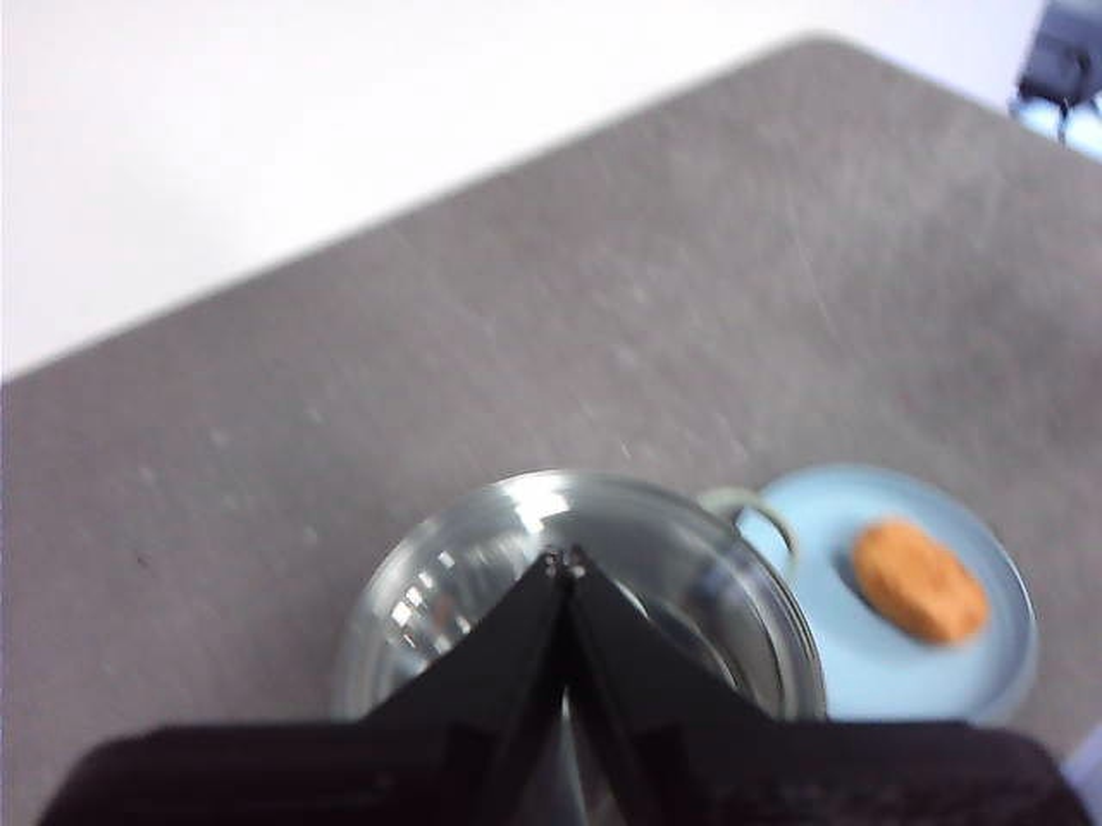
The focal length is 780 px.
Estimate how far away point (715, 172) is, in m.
0.931
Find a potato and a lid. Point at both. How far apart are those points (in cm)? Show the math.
Potato: at (918, 579), depth ≈ 51.7 cm
Lid: at (467, 575), depth ≈ 46.2 cm
Difference in the image plane ≈ 29.0 cm
Depth difference = 51.7 - 46.2 = 5.5 cm
Distance = √(difference in the image plane² + depth difference²) = √(29.0² + 5.5²) = 29.5 cm
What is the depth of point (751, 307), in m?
0.776
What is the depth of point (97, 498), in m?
0.660
